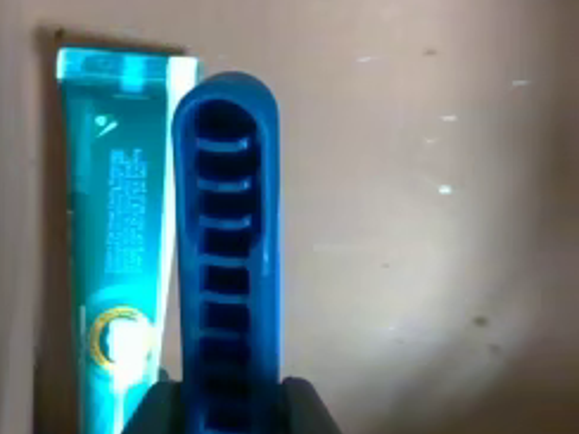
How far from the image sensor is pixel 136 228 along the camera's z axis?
0.193 m

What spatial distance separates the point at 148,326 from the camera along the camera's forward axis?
195mm

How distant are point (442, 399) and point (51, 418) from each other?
0.347 ft

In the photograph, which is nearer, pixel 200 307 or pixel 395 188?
pixel 200 307

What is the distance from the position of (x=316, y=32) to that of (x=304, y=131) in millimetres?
26

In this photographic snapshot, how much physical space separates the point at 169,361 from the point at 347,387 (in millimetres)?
50

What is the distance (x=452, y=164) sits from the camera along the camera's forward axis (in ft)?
0.693

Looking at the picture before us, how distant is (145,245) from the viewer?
193 millimetres

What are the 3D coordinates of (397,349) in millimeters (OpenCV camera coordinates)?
(29, 36, 217)

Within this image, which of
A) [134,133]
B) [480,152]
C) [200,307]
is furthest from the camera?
[480,152]

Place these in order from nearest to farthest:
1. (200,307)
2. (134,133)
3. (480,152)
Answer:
(200,307), (134,133), (480,152)

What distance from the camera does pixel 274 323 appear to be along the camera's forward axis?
8.7 centimetres

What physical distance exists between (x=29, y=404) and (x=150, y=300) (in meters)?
0.041

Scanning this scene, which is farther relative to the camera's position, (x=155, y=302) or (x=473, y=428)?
(x=473, y=428)

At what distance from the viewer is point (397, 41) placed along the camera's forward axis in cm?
20.4

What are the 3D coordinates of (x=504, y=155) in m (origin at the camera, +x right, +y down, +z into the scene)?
(0.058, -0.017, 0.213)

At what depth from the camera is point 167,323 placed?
0.200 meters

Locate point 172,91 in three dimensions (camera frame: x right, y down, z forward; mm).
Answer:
(-30, -32, 192)

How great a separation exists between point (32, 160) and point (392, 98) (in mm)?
95

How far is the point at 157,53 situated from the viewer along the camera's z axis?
0.195 metres

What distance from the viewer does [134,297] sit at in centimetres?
19.4
